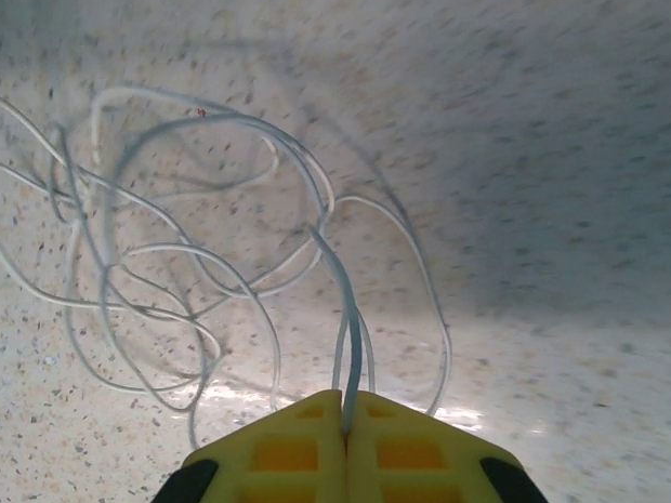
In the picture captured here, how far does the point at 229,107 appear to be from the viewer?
0.502ft

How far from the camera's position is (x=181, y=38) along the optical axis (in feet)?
0.504

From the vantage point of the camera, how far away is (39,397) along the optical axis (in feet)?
0.582

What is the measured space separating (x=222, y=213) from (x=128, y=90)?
58 millimetres

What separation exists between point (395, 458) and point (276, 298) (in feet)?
0.302

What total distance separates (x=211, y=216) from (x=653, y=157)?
0.150 m

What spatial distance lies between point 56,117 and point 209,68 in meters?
0.065

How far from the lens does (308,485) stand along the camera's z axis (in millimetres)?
59

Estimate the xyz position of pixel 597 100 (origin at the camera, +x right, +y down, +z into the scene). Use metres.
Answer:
(0.083, -0.048, 0.133)

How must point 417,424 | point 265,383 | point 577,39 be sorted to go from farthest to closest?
point 265,383 → point 577,39 → point 417,424

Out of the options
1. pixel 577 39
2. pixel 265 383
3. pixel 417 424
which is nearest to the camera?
pixel 417 424

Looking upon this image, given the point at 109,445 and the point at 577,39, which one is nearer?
the point at 577,39

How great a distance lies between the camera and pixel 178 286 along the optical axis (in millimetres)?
162

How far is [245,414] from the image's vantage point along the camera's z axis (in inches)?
6.40

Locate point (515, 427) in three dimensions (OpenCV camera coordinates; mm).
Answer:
(63, 62, 146)

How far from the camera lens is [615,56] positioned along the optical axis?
13.1 cm

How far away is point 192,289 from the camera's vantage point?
0.531 feet

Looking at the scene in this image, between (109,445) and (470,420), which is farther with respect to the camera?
(109,445)

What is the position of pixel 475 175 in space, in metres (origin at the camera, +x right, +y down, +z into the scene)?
(0.047, -0.025, 0.141)

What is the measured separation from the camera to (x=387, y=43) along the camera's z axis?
0.466 ft

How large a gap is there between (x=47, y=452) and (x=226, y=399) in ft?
0.286

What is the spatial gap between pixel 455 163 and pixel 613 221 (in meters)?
0.054
